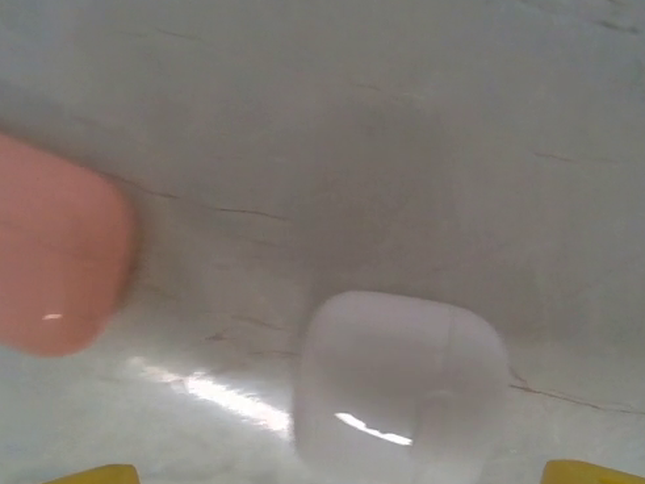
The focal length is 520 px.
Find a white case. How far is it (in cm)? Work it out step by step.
Location: (398, 392)
Edges: (296, 376), (503, 414)
Apparent size = sqrt((503 - 296)^2 + (414 - 376)^2) = 210 px
Actual size: about 5.2 cm
Depth = focal length * actual size / apparent size = 520 * 5.2 / 210 = 12.9 cm
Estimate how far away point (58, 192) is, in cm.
10.4
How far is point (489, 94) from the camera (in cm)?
10.9
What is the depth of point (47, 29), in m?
0.114
